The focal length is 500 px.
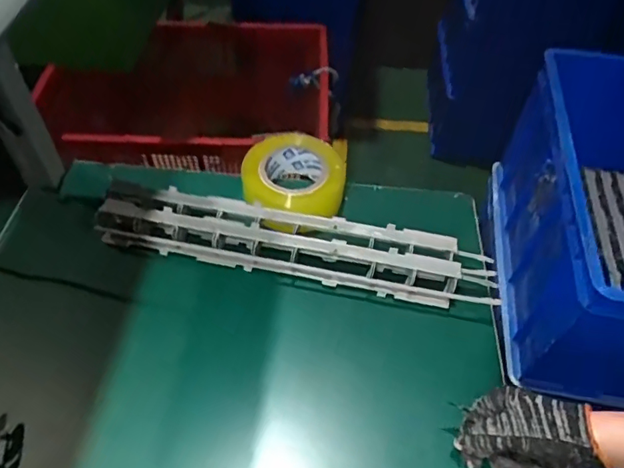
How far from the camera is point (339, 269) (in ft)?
2.00

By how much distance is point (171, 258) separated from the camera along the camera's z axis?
0.61m

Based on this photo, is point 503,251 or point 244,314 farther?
point 503,251

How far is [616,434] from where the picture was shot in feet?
1.36

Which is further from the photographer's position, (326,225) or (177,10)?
(177,10)

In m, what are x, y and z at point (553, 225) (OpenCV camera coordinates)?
(0.405, -0.015, 0.837)

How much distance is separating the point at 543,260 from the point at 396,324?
449 mm

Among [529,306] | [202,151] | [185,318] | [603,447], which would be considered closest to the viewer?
[603,447]

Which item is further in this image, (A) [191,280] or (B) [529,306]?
(B) [529,306]

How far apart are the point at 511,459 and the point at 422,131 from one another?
5.401 ft

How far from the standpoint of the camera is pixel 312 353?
56.0 cm

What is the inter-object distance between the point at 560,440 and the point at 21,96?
666 millimetres

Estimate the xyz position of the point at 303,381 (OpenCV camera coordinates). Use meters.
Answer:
(-0.009, 0.160, 0.541)

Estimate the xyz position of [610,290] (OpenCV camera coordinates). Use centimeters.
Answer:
(34.5, 6.6, 57.7)

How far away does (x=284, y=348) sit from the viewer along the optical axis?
55.7 cm

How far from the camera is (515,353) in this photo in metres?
0.83

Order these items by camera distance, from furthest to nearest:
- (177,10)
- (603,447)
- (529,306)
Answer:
(177,10)
(529,306)
(603,447)

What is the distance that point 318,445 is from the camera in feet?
1.66

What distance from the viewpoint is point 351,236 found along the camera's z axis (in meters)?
0.59

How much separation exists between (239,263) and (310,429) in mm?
204

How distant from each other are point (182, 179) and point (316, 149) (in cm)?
19.5

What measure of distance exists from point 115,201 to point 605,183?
3.023 ft

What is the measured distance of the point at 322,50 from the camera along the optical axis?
1553 mm
